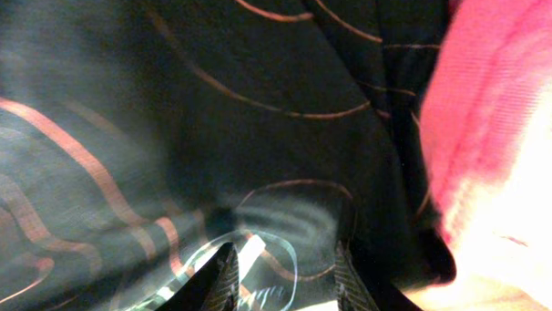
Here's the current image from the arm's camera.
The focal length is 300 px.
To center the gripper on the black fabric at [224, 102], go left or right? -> left
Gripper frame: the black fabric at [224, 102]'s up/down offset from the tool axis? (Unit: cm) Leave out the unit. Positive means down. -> -5.2
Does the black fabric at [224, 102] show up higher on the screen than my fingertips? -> yes
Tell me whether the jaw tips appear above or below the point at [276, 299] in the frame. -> above
